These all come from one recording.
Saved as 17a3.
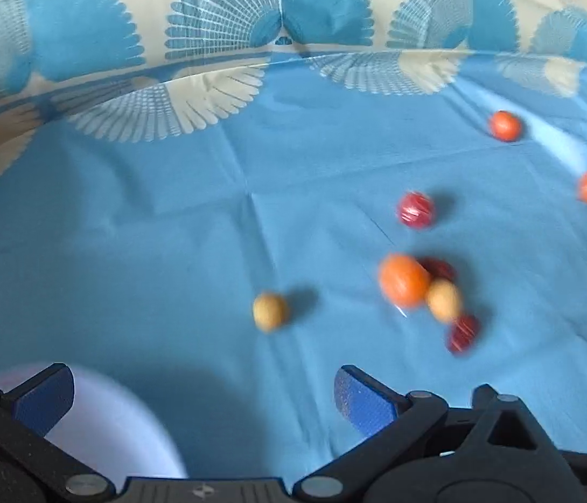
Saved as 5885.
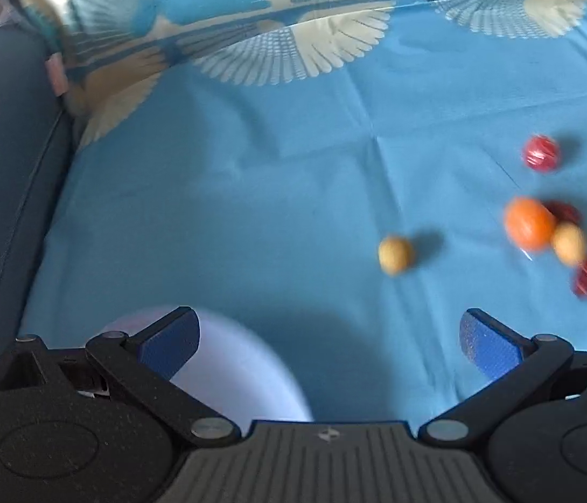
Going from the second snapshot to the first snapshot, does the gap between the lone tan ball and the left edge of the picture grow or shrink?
Shrink
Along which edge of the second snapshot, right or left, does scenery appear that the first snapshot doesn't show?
Left
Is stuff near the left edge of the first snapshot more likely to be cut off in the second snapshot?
No
